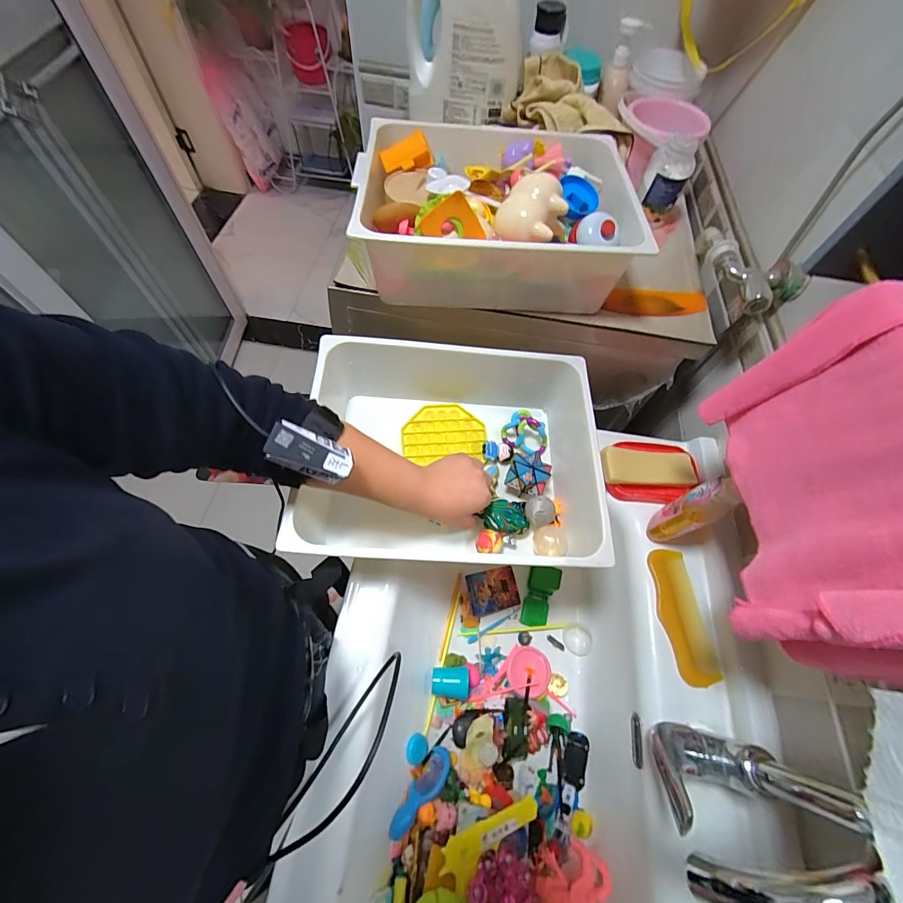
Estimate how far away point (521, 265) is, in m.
0.493
